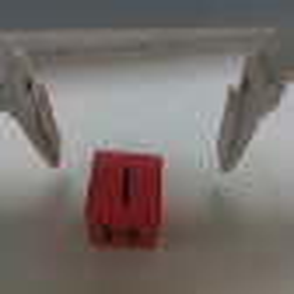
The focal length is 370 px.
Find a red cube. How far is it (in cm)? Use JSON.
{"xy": [124, 208], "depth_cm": 17.0}
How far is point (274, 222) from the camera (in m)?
0.21
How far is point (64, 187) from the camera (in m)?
0.22
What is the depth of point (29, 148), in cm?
23.0
